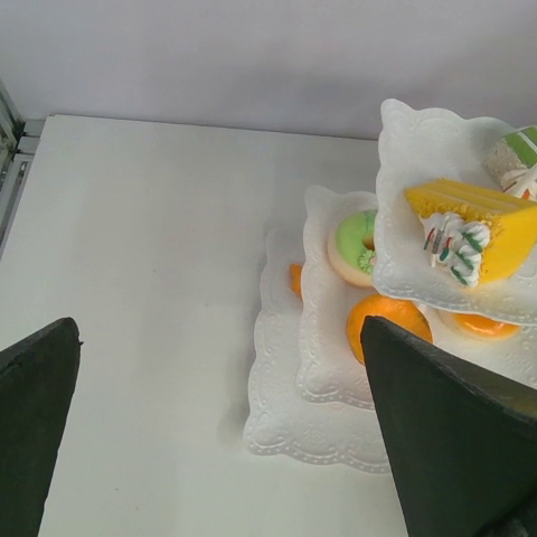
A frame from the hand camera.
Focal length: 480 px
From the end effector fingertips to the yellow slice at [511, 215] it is 167 mm.
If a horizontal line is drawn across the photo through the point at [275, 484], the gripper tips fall above it.
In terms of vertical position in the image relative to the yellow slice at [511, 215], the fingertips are further down.
